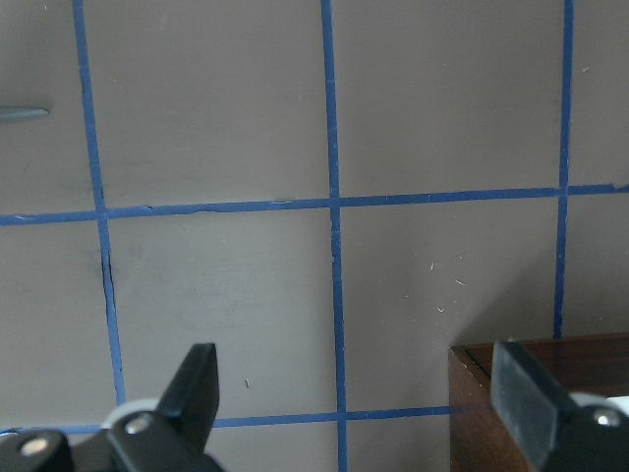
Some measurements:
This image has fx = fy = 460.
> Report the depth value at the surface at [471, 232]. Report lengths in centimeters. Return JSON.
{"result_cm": 48.0}
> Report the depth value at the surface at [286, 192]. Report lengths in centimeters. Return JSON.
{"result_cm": 46.9}
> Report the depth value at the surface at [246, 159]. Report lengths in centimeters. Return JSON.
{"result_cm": 46.3}
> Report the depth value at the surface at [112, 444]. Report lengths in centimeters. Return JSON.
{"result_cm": 9.2}
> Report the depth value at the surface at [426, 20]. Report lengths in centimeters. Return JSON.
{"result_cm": 44.9}
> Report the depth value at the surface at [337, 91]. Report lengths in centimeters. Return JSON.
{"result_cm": 45.6}
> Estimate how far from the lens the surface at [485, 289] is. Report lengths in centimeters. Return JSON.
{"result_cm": 49.0}
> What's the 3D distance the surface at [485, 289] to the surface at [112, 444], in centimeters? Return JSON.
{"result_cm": 45.3}
